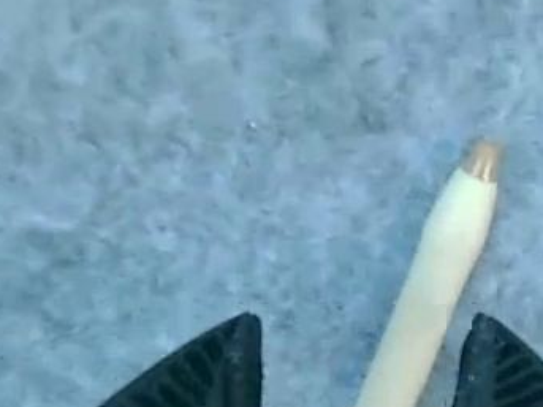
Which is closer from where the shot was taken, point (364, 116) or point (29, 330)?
point (364, 116)

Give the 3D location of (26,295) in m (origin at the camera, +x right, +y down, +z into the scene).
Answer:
(-0.049, 0.018, 0.146)

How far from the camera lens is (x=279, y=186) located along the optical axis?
132 millimetres

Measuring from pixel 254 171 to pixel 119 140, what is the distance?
0.025m

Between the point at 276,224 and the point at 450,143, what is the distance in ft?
0.116

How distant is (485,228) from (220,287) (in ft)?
0.171

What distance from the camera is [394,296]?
138 mm

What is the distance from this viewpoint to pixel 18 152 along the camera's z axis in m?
0.134

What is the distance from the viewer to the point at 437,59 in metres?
0.120

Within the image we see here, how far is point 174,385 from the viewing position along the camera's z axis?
109 millimetres

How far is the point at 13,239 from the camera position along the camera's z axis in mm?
142

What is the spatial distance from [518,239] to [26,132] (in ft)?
0.304

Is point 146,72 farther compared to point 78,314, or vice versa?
point 78,314

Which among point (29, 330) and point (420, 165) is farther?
point (29, 330)

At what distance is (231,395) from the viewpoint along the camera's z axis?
0.383ft

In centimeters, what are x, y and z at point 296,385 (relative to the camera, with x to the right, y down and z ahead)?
(0.5, 3.8, 14.9)

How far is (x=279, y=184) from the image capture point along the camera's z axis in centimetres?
13.1

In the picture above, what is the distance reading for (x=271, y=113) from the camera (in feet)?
0.414

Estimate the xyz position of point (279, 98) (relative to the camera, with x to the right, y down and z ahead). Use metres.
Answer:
(0.001, -0.018, 0.125)
